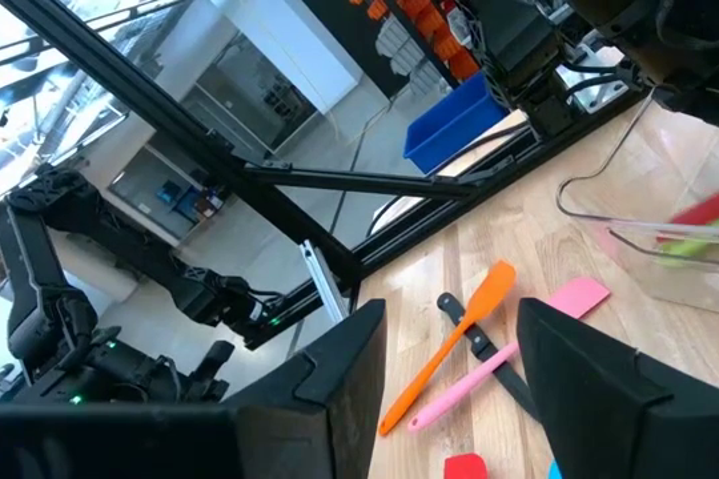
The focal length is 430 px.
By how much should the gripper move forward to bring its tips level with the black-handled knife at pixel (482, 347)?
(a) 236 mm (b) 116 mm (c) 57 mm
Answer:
a
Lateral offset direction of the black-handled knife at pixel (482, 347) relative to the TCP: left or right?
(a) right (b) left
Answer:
a
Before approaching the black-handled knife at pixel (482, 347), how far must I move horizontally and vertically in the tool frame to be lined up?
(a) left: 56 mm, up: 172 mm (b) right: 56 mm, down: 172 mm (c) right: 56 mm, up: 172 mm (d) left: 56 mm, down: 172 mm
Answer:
b
